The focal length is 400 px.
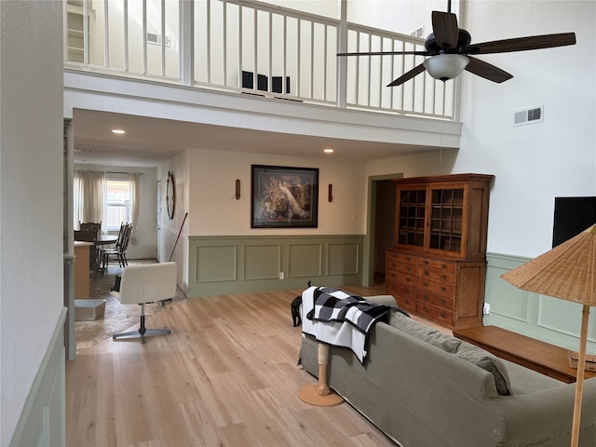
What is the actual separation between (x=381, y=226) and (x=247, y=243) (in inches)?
125

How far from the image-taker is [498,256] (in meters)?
4.73

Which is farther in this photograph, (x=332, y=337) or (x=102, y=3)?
(x=102, y=3)

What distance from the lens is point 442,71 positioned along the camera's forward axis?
2.61 metres

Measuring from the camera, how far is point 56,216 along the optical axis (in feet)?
5.00

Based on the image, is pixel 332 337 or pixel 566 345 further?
pixel 566 345

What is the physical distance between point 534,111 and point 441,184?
126cm

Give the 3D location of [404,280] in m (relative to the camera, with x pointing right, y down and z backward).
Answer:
(1.49, 0.80, -5.52)

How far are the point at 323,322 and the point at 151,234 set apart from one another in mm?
8044

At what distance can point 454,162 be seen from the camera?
5363mm

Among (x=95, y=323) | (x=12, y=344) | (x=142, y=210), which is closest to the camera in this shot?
(x=12, y=344)

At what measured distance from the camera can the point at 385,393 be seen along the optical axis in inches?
97.2

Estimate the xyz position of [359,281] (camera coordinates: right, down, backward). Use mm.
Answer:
(1133, 1065, -7246)

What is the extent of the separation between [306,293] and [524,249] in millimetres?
2800

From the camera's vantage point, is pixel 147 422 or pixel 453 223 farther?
pixel 453 223

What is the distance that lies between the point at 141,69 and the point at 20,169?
6.92 m

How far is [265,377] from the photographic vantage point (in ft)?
11.0

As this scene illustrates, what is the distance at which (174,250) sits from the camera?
6980mm

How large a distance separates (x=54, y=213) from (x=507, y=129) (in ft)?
15.5

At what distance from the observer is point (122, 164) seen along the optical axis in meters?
9.20

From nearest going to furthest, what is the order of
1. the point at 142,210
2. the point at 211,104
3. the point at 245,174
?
the point at 211,104
the point at 245,174
the point at 142,210

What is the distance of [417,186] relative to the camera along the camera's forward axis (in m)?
5.43

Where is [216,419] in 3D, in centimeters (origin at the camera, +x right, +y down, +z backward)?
(-55, 133, -270)
